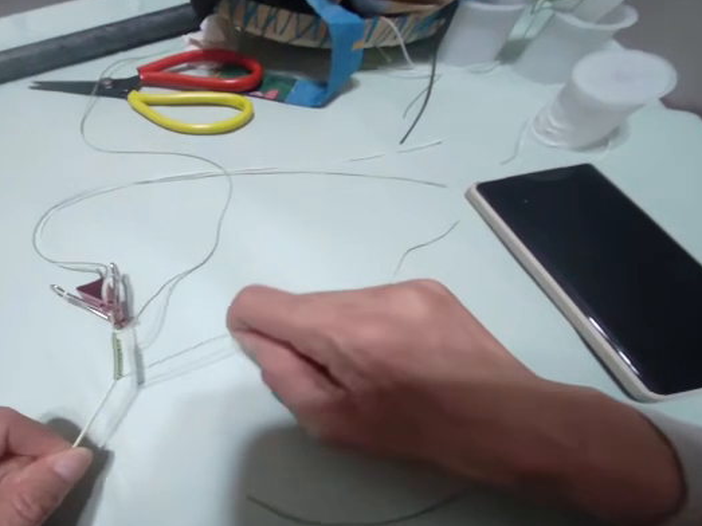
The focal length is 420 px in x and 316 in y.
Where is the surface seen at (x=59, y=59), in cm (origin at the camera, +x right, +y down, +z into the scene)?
(-20.8, -19.6, 29.1)

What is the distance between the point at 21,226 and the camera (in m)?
0.208

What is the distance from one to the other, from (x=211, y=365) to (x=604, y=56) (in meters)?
0.302

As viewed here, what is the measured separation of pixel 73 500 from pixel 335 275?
0.188 metres

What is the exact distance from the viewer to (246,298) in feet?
0.470

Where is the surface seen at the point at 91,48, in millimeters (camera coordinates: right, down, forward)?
(-187, -207, 301)

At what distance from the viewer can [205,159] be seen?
268mm

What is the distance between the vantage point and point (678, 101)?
37.5 cm

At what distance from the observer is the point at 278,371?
0.149 meters

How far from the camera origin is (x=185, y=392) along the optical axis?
17.5cm

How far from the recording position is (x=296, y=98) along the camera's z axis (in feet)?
1.047

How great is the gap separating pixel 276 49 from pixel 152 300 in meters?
0.285

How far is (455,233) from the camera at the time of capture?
27.1 centimetres

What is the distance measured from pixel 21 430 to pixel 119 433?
5.3 centimetres

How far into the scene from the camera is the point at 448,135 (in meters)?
0.322

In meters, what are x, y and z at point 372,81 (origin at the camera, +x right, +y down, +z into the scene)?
(0.007, -0.162, 0.343)
